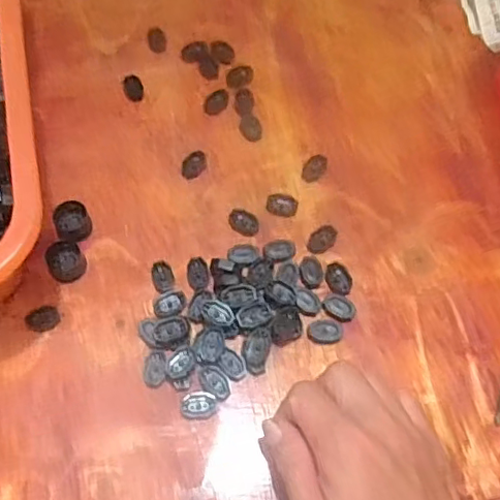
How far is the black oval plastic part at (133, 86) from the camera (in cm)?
47.3
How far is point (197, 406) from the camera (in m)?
0.362
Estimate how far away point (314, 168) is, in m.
0.428
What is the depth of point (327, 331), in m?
0.376
